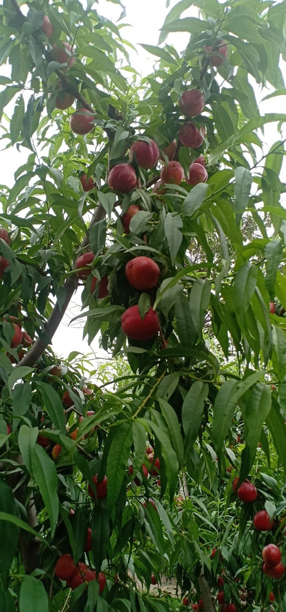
Query: Tell me the distance from the viewpoint to the peach on branch located at <139, 324>. (Unit: m) Format: JSON
Result: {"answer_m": 1.072}
Query: How far from the camera would you say the point at <28, 82> is in m? Format: JSON
Result: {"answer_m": 1.377}
Query: Estimate how far from the lens the narrow lanceolate leaf located at <46, 483> is. (Unit: m) Format: JSON
Result: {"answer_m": 0.874}
